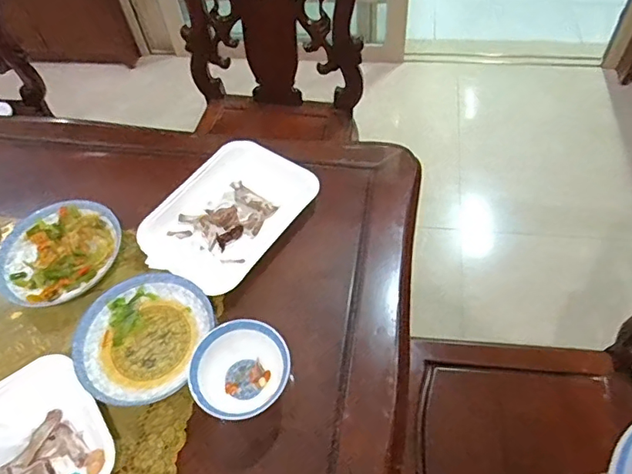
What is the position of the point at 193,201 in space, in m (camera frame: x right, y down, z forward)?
(-0.190, -0.054, 0.801)

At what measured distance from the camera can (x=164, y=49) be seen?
2442 millimetres

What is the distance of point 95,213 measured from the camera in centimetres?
79.5

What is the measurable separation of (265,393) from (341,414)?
94 millimetres

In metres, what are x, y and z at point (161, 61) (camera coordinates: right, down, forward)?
(-0.715, -0.814, 2.398)

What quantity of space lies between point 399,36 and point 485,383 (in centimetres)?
176.7

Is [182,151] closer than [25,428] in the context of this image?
No

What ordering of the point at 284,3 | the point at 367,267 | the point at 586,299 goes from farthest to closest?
the point at 586,299 > the point at 284,3 > the point at 367,267

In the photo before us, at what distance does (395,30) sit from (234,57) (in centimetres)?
112.1

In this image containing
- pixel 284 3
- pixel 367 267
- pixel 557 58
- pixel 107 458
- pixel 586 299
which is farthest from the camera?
pixel 557 58

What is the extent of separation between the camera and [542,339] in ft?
5.27

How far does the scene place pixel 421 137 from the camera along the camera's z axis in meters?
2.00

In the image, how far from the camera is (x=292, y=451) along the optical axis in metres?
0.61

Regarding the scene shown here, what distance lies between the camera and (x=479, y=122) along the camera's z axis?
6.657ft

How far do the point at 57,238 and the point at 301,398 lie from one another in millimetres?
448

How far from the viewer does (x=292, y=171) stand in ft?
2.66

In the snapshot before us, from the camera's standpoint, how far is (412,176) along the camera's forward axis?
0.82 metres

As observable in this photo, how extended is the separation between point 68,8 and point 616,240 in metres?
2.33

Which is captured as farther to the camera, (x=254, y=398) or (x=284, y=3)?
(x=284, y=3)

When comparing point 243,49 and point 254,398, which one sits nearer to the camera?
point 254,398

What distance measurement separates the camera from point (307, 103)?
1447 mm

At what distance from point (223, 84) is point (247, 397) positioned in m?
1.05

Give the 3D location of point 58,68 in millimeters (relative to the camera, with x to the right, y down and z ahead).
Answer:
(-1100, -721, 2220)
